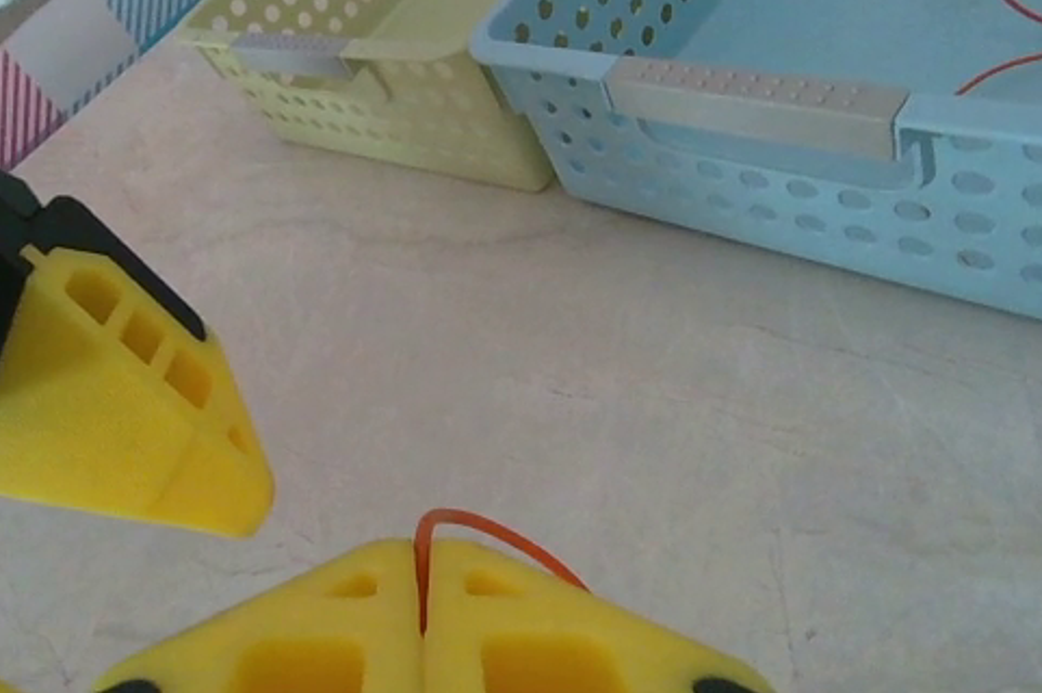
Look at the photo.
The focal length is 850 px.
Can u tell how long the grey handle strip at (845, 118) is
Roughly is fine.
0.08 m.
Does the grey handle strip at (845, 118) have a width larger than 0.03 m?
Nope.
Give me the range from the camera to the blue basket. Roughly is fine.
Approximately 0.21 m.
Guess how far the grey handle strip at (845, 118) is from the lens. Roughly is fine.
About 0.19 m.
